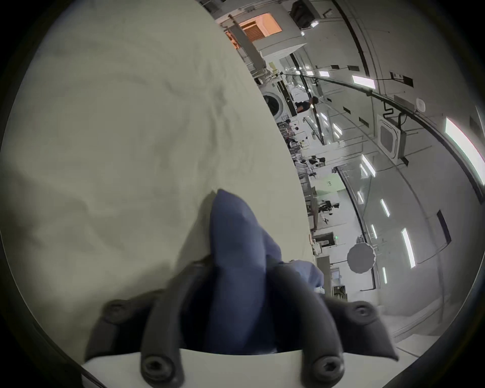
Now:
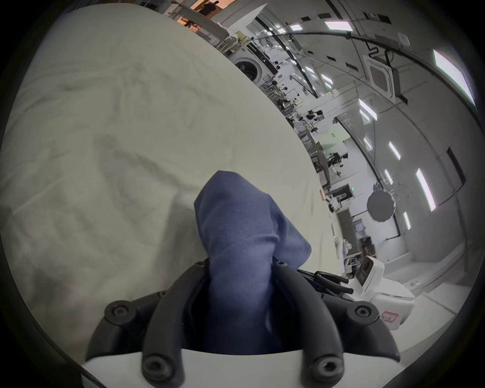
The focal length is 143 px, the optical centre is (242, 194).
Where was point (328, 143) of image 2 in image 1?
[323, 190]
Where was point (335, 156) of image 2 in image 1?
[327, 204]
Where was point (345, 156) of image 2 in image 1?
[336, 205]
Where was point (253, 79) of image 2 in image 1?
[273, 115]
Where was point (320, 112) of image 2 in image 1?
[323, 159]
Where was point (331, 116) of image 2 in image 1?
[332, 164]
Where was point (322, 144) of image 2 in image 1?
[317, 189]
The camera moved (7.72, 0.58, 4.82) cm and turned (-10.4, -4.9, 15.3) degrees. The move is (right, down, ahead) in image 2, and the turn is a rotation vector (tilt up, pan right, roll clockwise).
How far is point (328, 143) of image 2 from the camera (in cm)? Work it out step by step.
In image 1: (323, 190)
Lens distortion: too large to triangulate
Depth ≈ 474.1 cm
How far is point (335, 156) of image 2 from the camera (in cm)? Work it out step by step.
In image 1: (327, 204)
Lens distortion: too large to triangulate
Depth ≈ 392.3 cm
